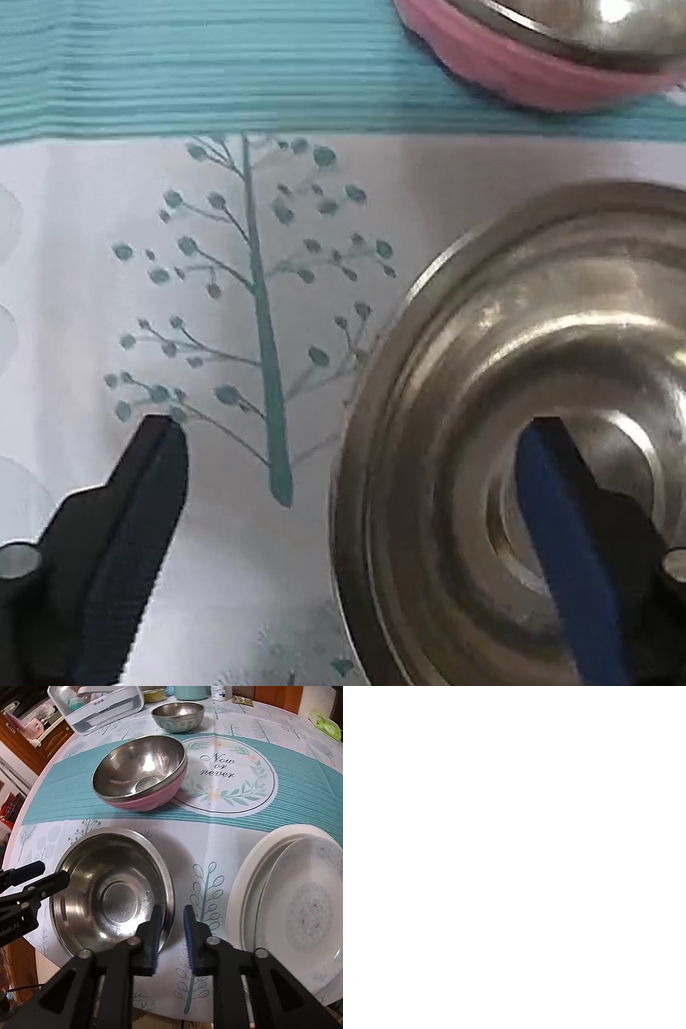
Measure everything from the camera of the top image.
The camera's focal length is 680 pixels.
Does the spot at pixel [445, 386] or the spot at pixel [353, 434] sit farther from the camera?
Of the spot at pixel [445, 386] and the spot at pixel [353, 434], the one farther from the camera is the spot at pixel [445, 386].
The spot at pixel [93, 262] is how far from the camera? [cm]
From the look of it, the spot at pixel [93, 262] is 18.4 centimeters from the camera.
Could you tell me how far apart the spot at pixel [1, 468] and the spot at pixel [445, 386] really are? [cm]
The actual distance between the spot at pixel [1, 468] and the spot at pixel [445, 386] is close to 12.2 centimeters.
Looking at this photo, would you say the spot at pixel [114, 517] is nearer to the camera than the spot at pixel [295, 512]? Yes or no?
Yes.
So how far away from us is the spot at pixel [477, 492] in this picture? [cm]
The camera depth at the spot at pixel [477, 492] is 17.3 centimeters.
Report the depth value at the spot at pixel [1, 468]. [cm]
Seen from the camera, the spot at pixel [1, 468] lies at a depth of 17.0 centimeters.
In the actual world, the spot at pixel [353, 434] is how far from the spot at pixel [114, 517]? [cm]
The direct distance between the spot at pixel [353, 434] and the spot at pixel [114, 517] works out to 5.5 centimeters.
